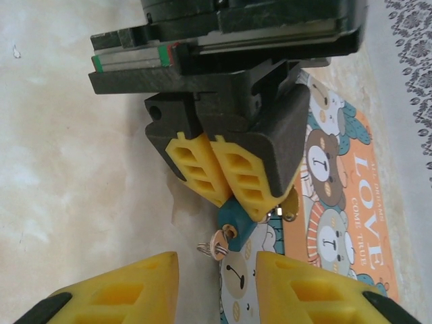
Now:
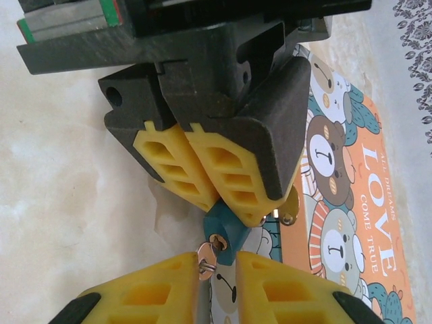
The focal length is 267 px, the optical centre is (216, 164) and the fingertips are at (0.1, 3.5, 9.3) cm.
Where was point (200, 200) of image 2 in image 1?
[215, 197]
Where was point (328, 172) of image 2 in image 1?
[323, 177]
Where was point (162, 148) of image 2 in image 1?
[188, 153]
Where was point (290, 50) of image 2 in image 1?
[293, 79]
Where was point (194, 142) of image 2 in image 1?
[216, 149]
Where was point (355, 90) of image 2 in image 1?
[348, 105]
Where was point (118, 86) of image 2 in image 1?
[159, 105]
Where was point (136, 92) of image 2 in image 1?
[172, 111]
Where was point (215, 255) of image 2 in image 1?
[227, 242]
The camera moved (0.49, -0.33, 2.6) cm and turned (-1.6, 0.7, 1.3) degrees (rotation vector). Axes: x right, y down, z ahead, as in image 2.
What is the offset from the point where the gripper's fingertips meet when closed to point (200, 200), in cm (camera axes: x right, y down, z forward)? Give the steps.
In image 1: (215, 197)
Lens distortion: small
Corrected for the turn = (215, 197) rotated by (1.6, -0.7, -1.3) degrees = (212, 190)
Shift in x = 212 - 200 = 12 px
Pixels from centre = 212 - 216 = -4 px
Depth = (focal length * move right - pixels from centre * move ahead) / shift = (267 * 0.49 - (-4) * 2.6) / 12 = (130.83 - (-10.4)) / 12 = 141.23 / 12 = 11.8 cm
Right of the camera = (x - centre x) * depth / focal length = (200 - 216) * 11.8 / 267 = -0.7 cm
Down from the camera = (y - centre y) * depth / focal length = (200 - 164) * 11.8 / 267 = 1.6 cm
From the fingertips = (right, down, depth) - fingertips = (-0.7, 1.6, 11.8) - (0.1, 3.5, 9.3) = (-0.8, -1.9, 2.5) cm
Between the fingers? no
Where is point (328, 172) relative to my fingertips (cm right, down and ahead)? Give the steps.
In image 1: (323, 177)
Lens distortion: small, but the parallax is too slight for a reliable depth
Depth by eye: about 14.9 cm
Right of the camera = (x - centre x) * depth / focal length = (328 - 216) * 14.9 / 267 = 6.3 cm
Down from the camera = (y - centre y) * depth / focal length = (172 - 164) * 14.9 / 267 = 0.4 cm
From the fingertips = (right, down, depth) - fingertips = (6.3, 0.4, 14.9) - (0.1, 3.5, 9.3) = (6.2, -3.1, 5.6) cm
Between the fingers? no
